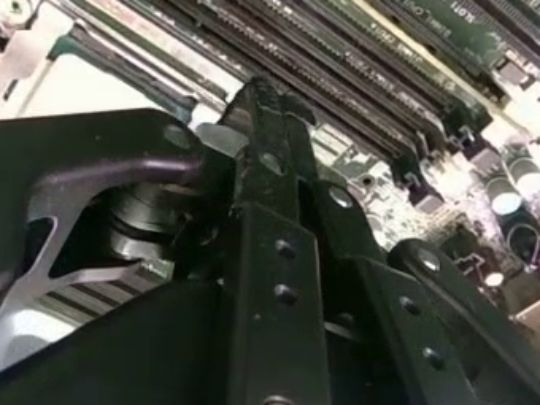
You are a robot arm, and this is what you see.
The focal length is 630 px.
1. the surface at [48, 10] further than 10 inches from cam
Nope.
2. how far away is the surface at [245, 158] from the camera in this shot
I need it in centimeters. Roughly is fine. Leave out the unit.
12
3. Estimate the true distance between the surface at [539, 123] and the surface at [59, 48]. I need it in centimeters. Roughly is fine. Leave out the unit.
14
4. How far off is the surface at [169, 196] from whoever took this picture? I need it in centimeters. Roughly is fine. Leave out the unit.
11
